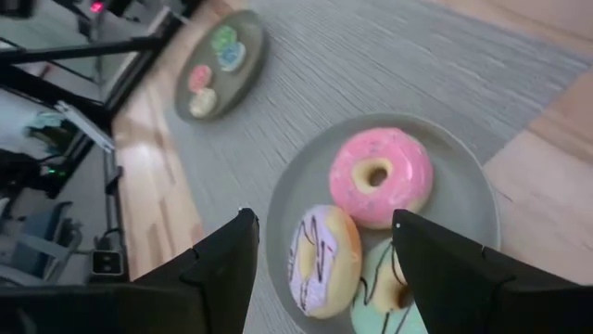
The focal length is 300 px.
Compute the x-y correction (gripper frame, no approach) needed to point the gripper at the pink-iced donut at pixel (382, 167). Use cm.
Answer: right by 5.7 cm / down by 2.8 cm
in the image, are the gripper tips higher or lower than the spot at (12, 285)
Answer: higher
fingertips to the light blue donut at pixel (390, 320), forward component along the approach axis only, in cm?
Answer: about 5.0 cm
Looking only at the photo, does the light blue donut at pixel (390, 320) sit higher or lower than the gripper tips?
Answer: lower
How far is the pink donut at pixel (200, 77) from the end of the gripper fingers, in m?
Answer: about 0.450 m
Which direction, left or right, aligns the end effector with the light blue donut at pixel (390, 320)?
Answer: right
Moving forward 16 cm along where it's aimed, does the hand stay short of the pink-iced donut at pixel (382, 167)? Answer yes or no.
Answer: no
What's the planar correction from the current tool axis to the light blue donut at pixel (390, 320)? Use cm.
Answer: right by 4.9 cm / down by 10.3 cm
